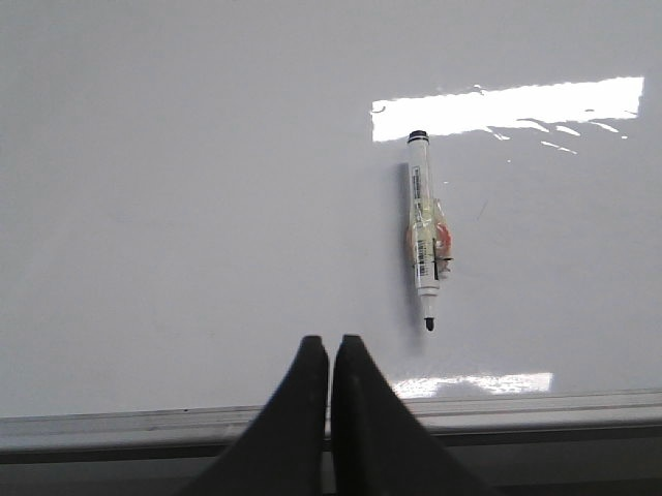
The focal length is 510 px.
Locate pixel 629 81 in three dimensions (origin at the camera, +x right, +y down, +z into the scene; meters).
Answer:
(0.227, -0.112, 0.393)

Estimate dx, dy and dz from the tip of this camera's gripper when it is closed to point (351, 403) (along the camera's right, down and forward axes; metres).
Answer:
(0.004, -0.004, -0.031)

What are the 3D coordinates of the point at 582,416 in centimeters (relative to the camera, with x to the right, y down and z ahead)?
(15.1, 11.4, 31.0)

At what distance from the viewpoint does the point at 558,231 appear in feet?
1.16

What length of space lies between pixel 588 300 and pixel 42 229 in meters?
0.37

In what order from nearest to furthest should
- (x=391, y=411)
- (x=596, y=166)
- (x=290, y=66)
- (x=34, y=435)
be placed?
(x=391, y=411) < (x=34, y=435) < (x=596, y=166) < (x=290, y=66)

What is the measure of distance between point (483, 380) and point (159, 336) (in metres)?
0.21

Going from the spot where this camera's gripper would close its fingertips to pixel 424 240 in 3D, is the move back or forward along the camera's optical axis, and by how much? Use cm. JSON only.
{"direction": "forward", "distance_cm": 21.3}

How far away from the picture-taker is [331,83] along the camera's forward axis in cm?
39.7

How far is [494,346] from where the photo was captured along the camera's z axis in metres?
0.33

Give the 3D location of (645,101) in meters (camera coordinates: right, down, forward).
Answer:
(0.236, -0.094, 0.387)

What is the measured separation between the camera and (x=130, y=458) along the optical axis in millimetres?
311

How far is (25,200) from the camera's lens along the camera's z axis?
0.36 metres

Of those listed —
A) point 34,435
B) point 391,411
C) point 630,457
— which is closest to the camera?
point 391,411

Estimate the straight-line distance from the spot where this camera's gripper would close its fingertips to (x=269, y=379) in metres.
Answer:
0.22

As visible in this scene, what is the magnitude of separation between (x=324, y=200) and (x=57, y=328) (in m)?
0.19

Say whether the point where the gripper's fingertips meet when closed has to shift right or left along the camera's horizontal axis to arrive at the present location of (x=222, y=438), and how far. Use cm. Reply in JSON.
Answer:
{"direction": "left", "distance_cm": 6.5}

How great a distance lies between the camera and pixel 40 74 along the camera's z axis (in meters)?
0.40

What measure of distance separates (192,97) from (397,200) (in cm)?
17.6

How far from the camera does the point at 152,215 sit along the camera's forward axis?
0.36 meters

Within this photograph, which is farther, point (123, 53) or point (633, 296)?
point (123, 53)

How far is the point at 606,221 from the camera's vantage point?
35.6 centimetres

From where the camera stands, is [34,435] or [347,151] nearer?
[34,435]

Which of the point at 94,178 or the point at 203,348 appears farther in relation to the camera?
the point at 94,178

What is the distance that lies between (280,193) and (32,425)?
21.1 centimetres

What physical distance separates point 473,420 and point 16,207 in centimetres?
33.8

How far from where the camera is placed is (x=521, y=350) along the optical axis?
32.7 cm
